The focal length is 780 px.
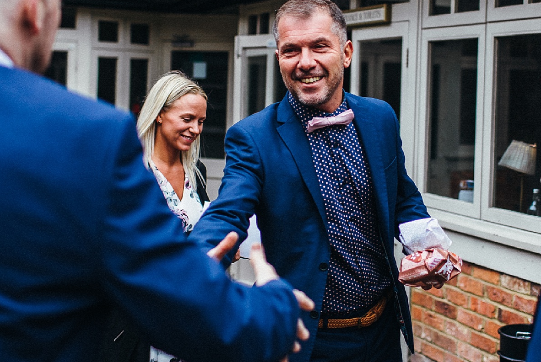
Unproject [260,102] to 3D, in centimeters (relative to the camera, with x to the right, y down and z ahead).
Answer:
(-11, -83, 819)

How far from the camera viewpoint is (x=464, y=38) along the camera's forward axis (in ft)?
17.3

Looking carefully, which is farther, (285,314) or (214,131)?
(214,131)

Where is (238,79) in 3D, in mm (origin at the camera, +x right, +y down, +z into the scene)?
(-346, -1113, 8532)

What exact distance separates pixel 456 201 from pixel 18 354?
4.44 metres

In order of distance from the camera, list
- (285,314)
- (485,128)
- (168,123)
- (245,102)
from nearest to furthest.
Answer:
(285,314) → (168,123) → (485,128) → (245,102)

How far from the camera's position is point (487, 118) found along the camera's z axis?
509 centimetres

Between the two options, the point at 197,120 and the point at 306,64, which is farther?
the point at 197,120

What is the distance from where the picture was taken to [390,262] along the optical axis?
10.2ft

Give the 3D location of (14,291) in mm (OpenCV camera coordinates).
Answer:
(-453, 194, 1437)

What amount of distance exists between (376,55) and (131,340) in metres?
3.61

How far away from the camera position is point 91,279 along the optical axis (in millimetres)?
1495

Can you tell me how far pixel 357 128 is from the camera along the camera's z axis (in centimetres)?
318

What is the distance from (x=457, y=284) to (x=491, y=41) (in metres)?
1.69

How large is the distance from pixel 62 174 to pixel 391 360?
2.06 meters

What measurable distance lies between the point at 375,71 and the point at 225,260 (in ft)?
13.6

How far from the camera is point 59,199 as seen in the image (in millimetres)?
1412

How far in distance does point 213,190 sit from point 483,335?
462 centimetres

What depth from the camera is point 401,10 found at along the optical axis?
5.85 m

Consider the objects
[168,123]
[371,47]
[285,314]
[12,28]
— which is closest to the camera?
[12,28]

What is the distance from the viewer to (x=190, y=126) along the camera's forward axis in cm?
422

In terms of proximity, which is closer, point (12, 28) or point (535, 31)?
point (12, 28)

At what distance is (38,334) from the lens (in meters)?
1.48
